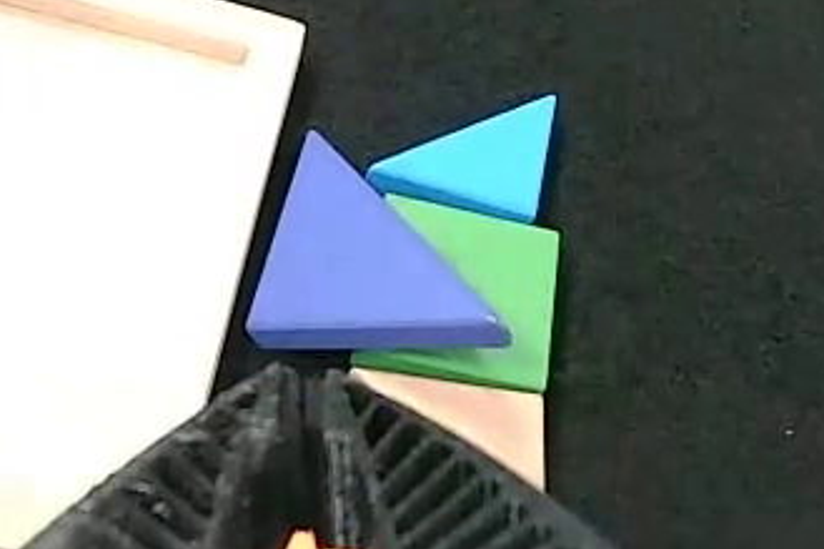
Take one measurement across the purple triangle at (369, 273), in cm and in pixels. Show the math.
Real size ≈ 3.0 cm
Opposite edges: (296, 346), (414, 230)
Size in the image = √((414 − 296)² + (346 − 230)²) = 165 px
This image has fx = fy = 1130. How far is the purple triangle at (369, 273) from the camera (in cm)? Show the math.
Depth = focal length × real size ÷ size in the image = 1130 × 3.0 ÷ 165 = 20.5 cm
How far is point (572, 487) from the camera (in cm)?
20.2
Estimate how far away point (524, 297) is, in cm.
21.3
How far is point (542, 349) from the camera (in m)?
0.208
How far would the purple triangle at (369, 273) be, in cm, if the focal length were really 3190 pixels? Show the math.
Depth = focal length × real size ÷ size in the image = 3190 × 3.0 ÷ 165 = 58.0 cm
